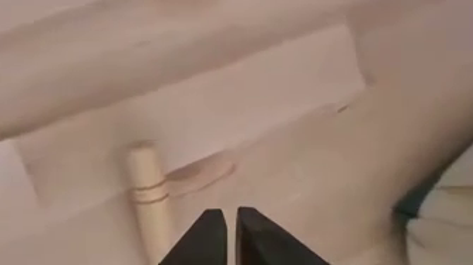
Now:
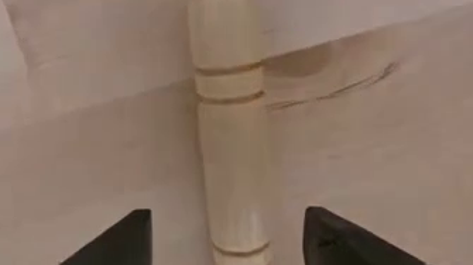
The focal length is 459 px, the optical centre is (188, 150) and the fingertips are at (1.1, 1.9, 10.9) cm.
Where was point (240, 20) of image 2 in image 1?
[153, 162]
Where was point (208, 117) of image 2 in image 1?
[142, 211]
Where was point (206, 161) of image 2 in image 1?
[143, 233]
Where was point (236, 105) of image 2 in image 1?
[156, 203]
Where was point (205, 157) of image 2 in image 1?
[142, 231]
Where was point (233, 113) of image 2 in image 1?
[155, 207]
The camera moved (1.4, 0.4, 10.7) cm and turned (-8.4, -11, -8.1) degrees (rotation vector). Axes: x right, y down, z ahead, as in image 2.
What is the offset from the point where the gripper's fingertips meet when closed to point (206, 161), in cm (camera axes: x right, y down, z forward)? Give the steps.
Match in image 1: (143, 233)
Lens distortion: small
Without the rotation = (143, 233) rotated by (8.4, 11, 8.1) degrees = (225, 164)
Parallax in x = 225 - 206 = 19 px
Pixels from centre = 225 - 188 = 37 px
Depth = (focal length * move right - pixels from centre * move ahead) / parallax = (459 * 1.4 - 37 * 10.7) / 19 = (642.6 - 395.9) / 19 = 246.7 / 19 = 13.0 cm
Right of the camera = (x - centre x) * depth / focal length = (206 - 188) * 13.0 / 459 = 0.5 cm
Down from the camera = (y - centre y) * depth / focal length = (161 - 150) * 13.0 / 459 = 0.3 cm
Offset = (right, down, depth) - fingertips = (0.5, 0.3, 13.0) - (1.1, 1.9, 10.9) = (-0.6, -1.6, 2.1) cm
Would closing now pinch that exact spot? no
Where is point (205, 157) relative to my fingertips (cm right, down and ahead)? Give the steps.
Match in image 1: (142, 231)
Lens distortion: small, but the parallax is too slight for a reliable depth
Estimated depth ~ 12.4 cm
Right of the camera = (x - centre x) * depth / focal length = (205 - 188) * 12.4 / 459 = 0.5 cm
Down from the camera = (y - centre y) * depth / focal length = (157 - 150) * 12.4 / 459 = 0.2 cm
Offset = (right, down, depth) - fingertips = (0.5, 0.2, 12.4) - (1.1, 1.9, 10.9) = (-0.6, -1.7, 1.5) cm
Would closing now pinch that exact spot? no
